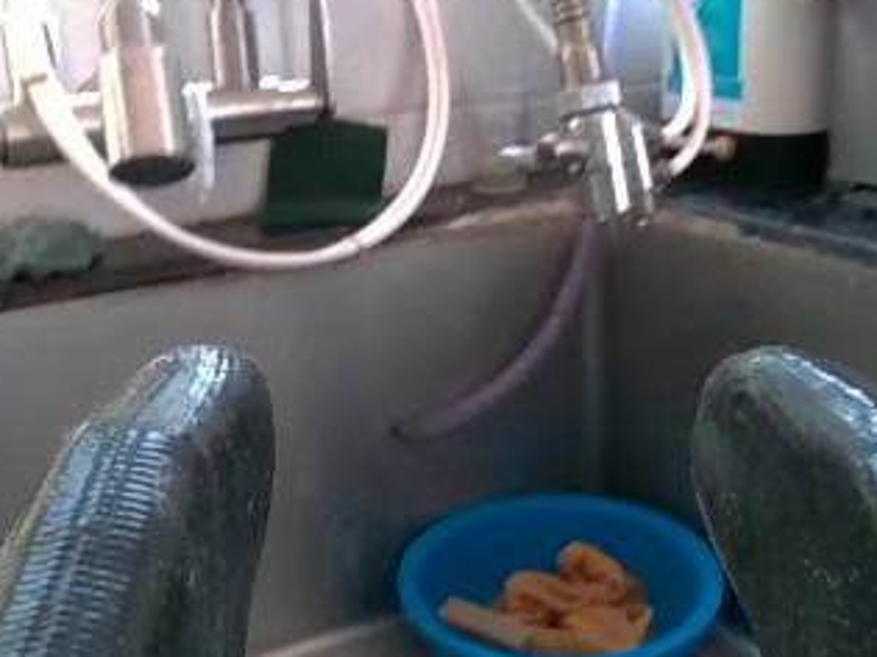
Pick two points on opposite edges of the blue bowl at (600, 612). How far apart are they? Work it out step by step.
Real size: about 15.0 cm
Edges: (405, 612), (716, 612)
Apparent size = 716 - 405 = 311 px
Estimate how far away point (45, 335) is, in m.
0.497
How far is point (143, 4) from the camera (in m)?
0.312
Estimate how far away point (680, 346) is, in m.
0.591
